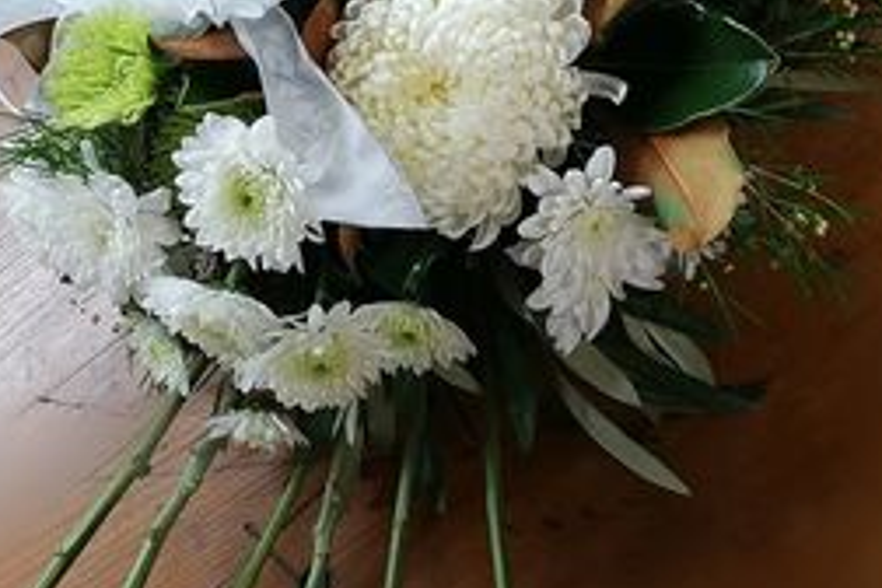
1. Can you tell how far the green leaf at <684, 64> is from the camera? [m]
About 1.29 meters
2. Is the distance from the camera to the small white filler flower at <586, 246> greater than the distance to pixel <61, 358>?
No
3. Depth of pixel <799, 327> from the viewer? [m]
About 1.43 meters
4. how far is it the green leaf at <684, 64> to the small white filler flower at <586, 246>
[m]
About 0.09 meters
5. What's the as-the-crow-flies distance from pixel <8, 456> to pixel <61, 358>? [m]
About 0.05 meters
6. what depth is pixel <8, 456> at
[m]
About 1.47 meters
